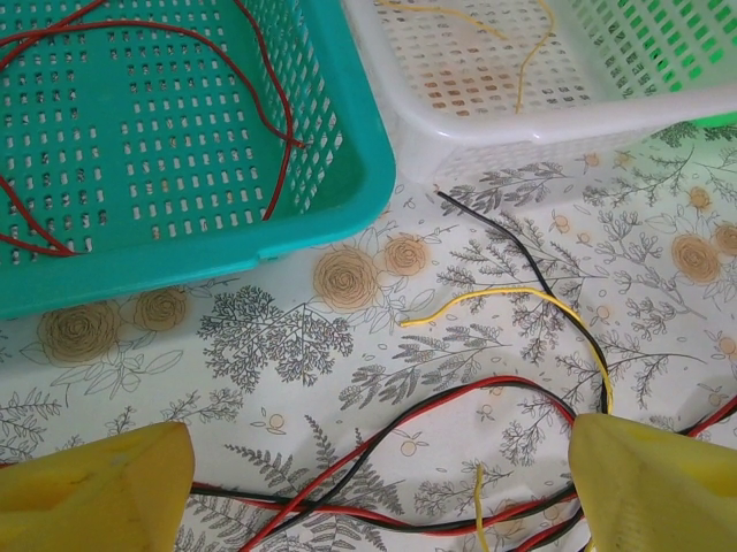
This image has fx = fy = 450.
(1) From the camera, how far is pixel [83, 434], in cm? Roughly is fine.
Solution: 22 cm.
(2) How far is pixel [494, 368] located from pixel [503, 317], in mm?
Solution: 33 mm.
